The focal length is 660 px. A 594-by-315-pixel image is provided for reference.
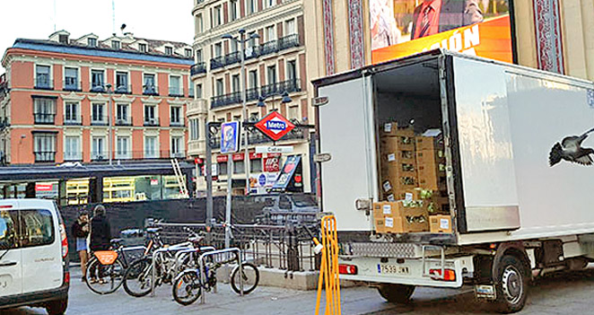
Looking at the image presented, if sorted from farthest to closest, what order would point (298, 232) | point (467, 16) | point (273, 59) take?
point (273, 59), point (467, 16), point (298, 232)

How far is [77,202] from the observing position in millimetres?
26313

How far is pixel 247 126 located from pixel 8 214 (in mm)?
6163

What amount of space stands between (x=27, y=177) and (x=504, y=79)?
2095 cm

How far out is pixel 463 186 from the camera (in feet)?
25.8

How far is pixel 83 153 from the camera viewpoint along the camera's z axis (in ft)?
205

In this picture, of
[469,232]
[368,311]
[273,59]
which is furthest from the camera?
[273,59]

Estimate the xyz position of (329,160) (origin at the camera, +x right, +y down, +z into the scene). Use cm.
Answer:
(45, 4, 907)

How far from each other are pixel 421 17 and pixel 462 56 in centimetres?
2132

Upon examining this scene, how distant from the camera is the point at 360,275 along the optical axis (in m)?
8.92

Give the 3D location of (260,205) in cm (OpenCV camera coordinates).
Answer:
(-136, 178, 2496)

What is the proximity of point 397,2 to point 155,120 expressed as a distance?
41451mm

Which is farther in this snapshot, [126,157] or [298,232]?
[126,157]

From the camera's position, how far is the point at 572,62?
79.6ft

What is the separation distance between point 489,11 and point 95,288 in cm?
1952

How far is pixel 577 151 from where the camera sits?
389 inches

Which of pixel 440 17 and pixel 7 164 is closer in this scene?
pixel 440 17

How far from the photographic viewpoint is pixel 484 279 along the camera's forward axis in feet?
27.3

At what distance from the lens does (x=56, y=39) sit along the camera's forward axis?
216 feet

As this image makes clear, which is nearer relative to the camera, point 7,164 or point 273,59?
point 273,59

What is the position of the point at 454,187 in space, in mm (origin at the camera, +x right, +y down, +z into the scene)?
(1870, 352, 7876)

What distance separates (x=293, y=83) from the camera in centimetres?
4894

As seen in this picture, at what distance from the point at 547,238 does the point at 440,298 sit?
6.27 ft
